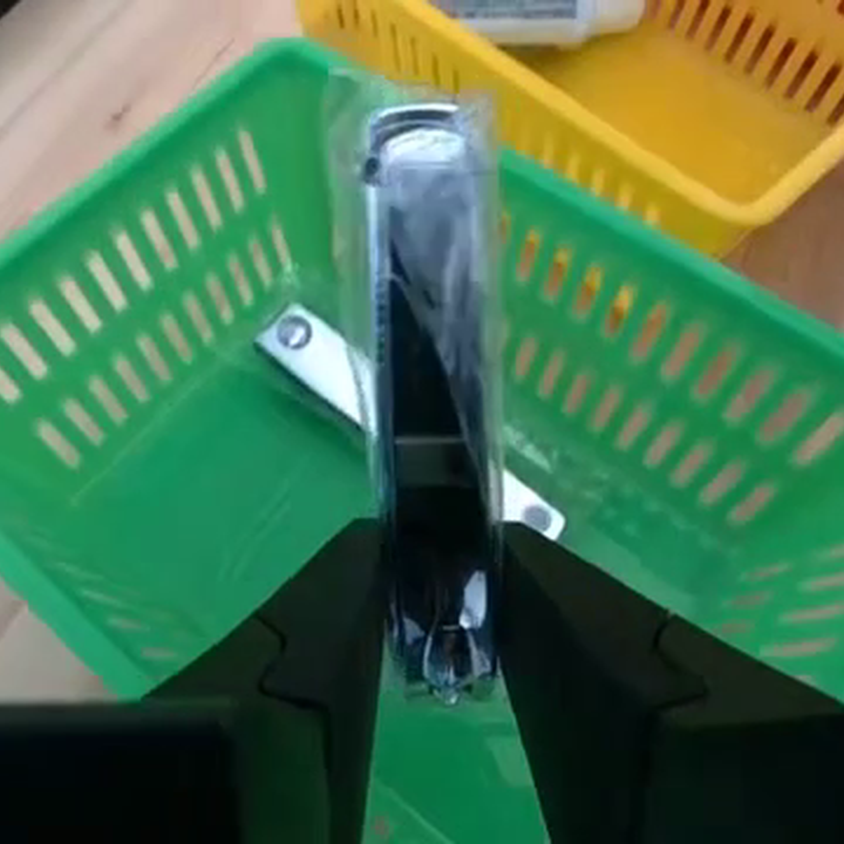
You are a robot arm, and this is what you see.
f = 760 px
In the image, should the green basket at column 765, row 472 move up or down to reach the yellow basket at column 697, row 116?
up
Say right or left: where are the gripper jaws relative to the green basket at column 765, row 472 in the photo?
left
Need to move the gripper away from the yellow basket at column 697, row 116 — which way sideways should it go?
left
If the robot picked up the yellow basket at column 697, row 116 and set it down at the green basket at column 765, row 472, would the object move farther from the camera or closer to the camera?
closer
